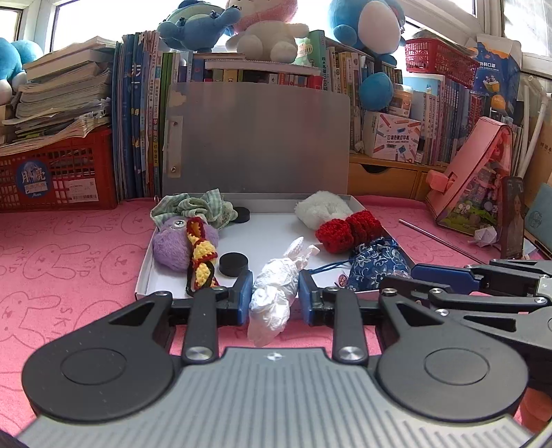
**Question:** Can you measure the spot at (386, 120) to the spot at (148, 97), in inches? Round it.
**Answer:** 17 inches

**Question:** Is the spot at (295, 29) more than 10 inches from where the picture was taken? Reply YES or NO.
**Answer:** YES

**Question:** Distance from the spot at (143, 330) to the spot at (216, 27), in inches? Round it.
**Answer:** 19 inches

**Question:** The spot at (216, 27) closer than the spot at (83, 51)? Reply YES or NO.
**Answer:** NO

